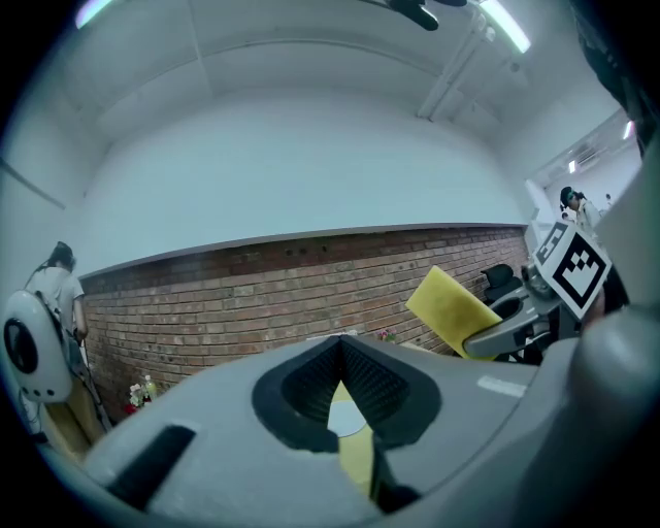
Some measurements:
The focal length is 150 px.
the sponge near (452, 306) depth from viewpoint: 6.4 in
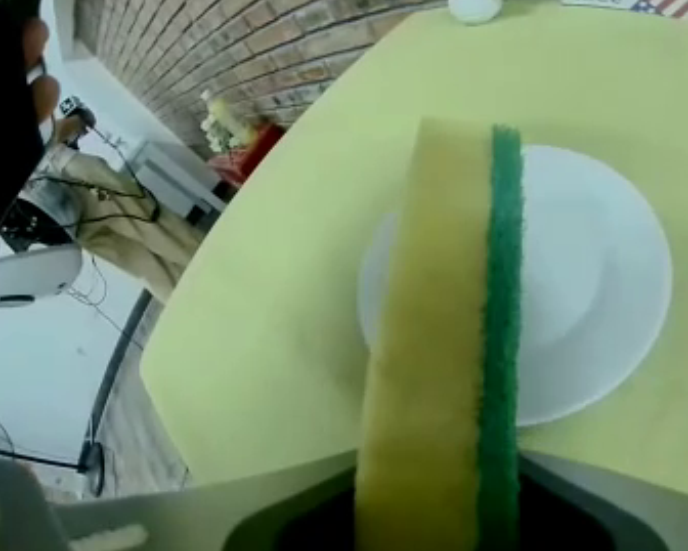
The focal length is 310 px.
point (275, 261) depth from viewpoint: 9.8 in
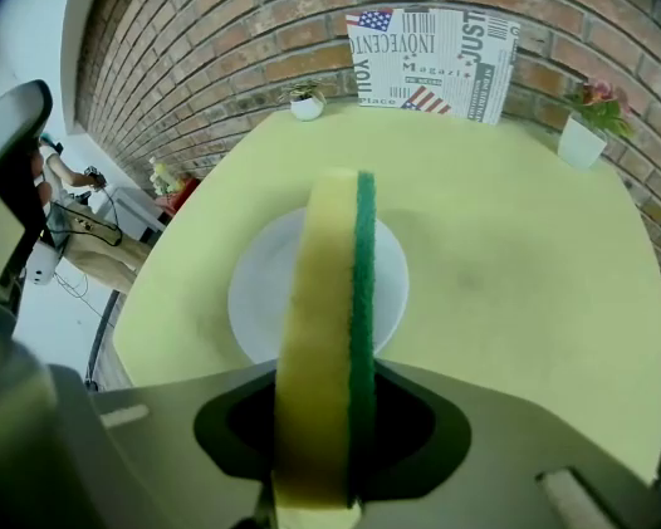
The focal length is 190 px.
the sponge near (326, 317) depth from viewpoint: 3.2 in
